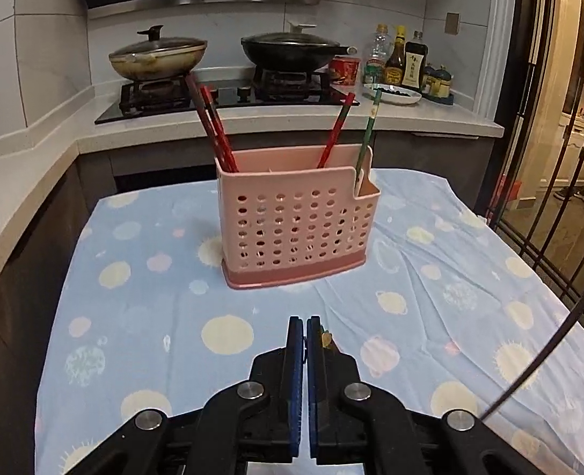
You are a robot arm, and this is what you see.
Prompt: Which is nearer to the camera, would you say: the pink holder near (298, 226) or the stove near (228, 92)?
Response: pink holder

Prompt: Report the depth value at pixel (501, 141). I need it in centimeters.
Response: 100.7

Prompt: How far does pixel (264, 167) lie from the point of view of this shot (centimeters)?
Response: 37.0

